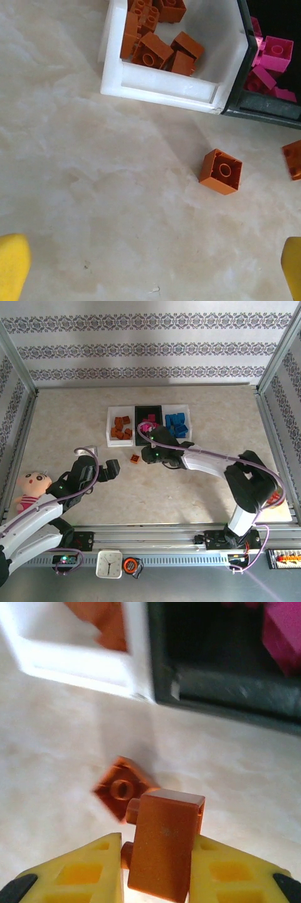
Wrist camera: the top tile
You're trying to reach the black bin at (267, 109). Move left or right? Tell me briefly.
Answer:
My answer: right.
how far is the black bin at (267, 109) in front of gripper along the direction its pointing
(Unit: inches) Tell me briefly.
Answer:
Roughly 8 inches.
